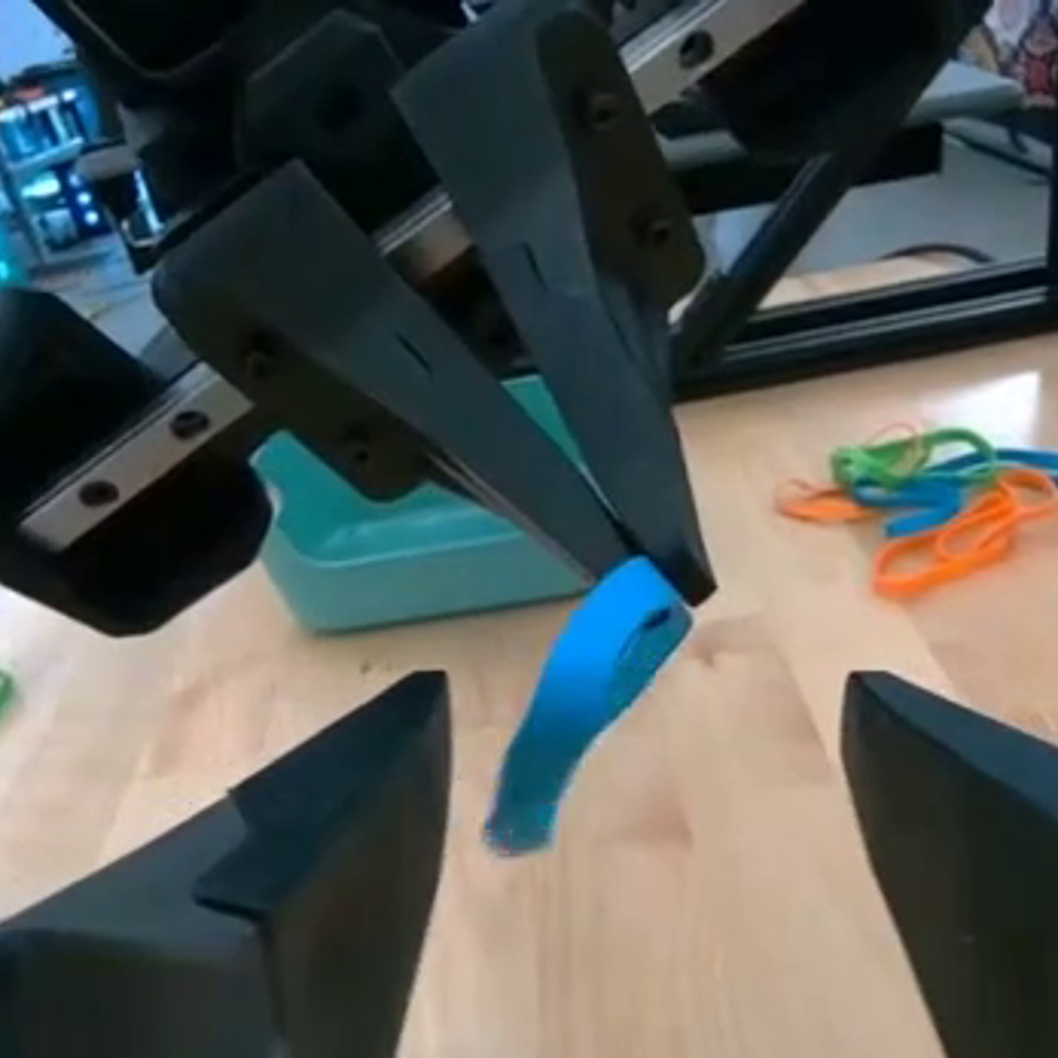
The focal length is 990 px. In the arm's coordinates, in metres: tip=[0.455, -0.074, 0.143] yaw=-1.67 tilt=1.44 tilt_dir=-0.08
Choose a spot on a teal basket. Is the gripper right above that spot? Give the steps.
Teal basket: pixel (419, 559)
Where the gripper would land: (657, 730)
Error right in the image ~ -0.084 m
Error up in the image ~ 0.245 m
Image right, in the arm's axes = (cos(yaw), sin(yaw)) = (cos(-1.67), sin(-1.67)) = (-0.099, -0.995)
Image up, in the arm's axes = (-sin(yaw), cos(yaw)) = (0.995, -0.099)
Move = error right * image right + error up * image up = -0.084 * (-0.099, -0.995) + 0.245 * (0.995, -0.099) = (0.252, 0.059) m
New position = tip + move = (0.455, -0.074) + (0.252, 0.059) = (0.707, -0.015) m
Length of the move = sqrt(0.252**2 + 0.059**2) = 0.259 m
Lined up (within 0.02 m)? 0.259 >= 0.02, so no
